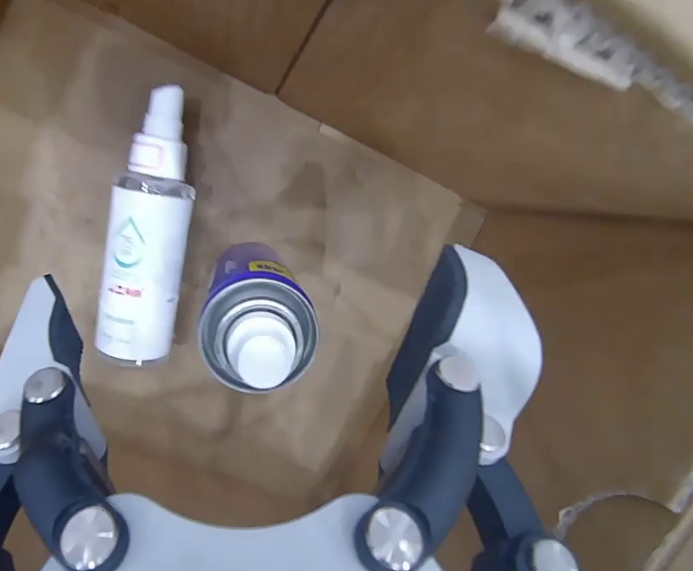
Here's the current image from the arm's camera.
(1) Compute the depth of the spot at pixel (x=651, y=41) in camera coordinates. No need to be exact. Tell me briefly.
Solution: The depth is 3 inches.
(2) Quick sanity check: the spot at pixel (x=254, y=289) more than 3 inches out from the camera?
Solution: yes
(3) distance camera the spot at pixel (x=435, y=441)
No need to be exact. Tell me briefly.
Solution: The camera is 3 inches from the spot at pixel (x=435, y=441).
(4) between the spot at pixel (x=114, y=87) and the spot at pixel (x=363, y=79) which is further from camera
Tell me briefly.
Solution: That would be the spot at pixel (x=114, y=87).
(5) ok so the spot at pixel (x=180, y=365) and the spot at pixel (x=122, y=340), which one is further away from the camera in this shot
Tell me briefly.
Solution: The spot at pixel (x=180, y=365), it's more distant.
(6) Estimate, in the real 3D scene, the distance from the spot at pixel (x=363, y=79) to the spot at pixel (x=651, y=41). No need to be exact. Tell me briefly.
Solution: approx 3 inches
